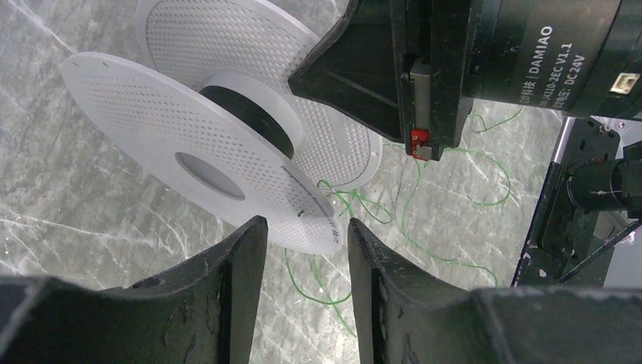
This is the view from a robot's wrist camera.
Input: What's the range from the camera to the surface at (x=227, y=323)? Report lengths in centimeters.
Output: 9.4
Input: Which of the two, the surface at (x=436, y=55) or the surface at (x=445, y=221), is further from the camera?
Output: surface at (x=445, y=221)
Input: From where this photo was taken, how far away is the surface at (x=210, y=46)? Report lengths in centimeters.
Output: 20.2
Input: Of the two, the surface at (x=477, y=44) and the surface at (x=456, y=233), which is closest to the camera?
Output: surface at (x=477, y=44)
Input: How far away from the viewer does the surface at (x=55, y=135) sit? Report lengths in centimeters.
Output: 33.1
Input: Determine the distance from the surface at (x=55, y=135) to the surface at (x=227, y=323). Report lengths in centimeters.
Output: 35.2
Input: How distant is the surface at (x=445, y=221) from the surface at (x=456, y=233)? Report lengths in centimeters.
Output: 2.1
